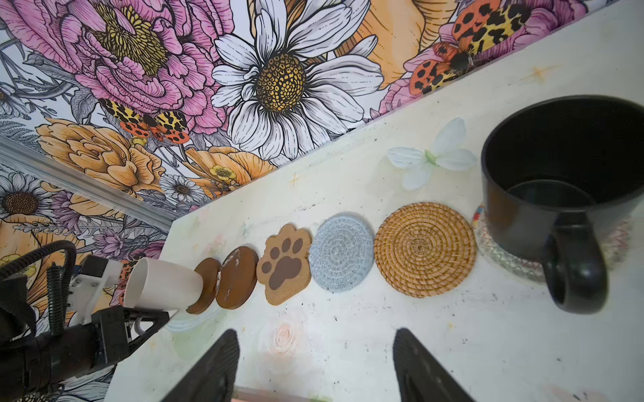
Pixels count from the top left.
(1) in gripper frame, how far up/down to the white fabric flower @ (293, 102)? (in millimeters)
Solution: The TCP, moving up or down in the gripper frame to center on the white fabric flower @ (293, 102), needs to go 71 millimeters up.
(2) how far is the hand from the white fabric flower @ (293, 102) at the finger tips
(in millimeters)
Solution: About 396 millimeters from the white fabric flower @ (293, 102).
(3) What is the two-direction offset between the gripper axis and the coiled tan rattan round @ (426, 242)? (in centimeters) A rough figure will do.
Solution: To center the coiled tan rattan round @ (426, 242) on the tool axis, the gripper moves 13 centimeters to the right and 6 centimeters down.
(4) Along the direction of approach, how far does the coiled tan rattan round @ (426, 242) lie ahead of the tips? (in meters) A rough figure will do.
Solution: Something like 0.15 meters.
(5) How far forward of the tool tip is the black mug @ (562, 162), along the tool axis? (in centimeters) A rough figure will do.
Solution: About 11 centimeters.
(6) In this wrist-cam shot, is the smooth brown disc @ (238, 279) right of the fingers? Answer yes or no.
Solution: no
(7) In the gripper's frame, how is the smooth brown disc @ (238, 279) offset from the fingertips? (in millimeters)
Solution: In the end effector's own frame, reaching the smooth brown disc @ (238, 279) takes a move of 137 millimeters to the left, 200 millimeters down and 256 millimeters forward.
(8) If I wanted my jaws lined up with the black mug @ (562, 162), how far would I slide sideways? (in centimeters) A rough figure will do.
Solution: Roughly 20 centimeters to the right for the black mug @ (562, 162).
